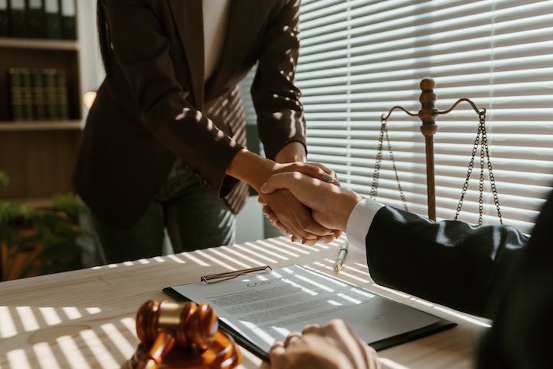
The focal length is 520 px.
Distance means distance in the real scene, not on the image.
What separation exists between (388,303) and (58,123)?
8.39ft

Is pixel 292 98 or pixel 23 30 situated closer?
pixel 292 98

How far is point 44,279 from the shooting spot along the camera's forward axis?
0.95m

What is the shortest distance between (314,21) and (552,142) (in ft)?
3.91

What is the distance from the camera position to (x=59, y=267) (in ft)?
8.89

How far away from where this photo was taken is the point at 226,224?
1.57 metres

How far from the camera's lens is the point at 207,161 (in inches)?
45.0

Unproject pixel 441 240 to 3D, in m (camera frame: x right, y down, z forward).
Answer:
(0.22, 0.08, 0.71)

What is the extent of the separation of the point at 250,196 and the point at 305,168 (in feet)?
4.83

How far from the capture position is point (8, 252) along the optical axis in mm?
2705

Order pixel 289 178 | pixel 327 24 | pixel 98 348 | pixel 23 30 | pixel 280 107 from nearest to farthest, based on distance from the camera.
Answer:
pixel 98 348, pixel 289 178, pixel 280 107, pixel 327 24, pixel 23 30

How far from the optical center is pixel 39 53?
119 inches

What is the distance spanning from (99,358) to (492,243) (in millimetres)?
513

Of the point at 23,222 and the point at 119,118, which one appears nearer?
the point at 119,118

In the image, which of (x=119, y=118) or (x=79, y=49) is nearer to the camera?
(x=119, y=118)

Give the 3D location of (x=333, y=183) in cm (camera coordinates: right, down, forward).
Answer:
(12, 0, 106)

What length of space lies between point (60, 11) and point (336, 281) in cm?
260

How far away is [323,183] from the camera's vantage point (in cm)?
104

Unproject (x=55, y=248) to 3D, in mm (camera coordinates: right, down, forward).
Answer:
(-1145, 330, 2671)

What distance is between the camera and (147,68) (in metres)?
1.19

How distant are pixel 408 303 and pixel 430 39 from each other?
3.25 ft

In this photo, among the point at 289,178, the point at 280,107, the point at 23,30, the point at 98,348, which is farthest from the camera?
the point at 23,30

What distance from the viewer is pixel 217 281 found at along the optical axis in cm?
89
